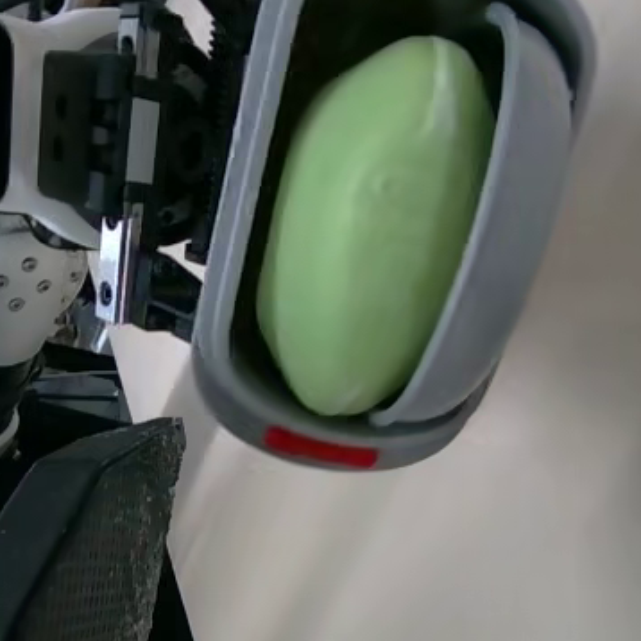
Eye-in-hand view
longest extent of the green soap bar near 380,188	0.05 metres
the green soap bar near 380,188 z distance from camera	0.07 metres
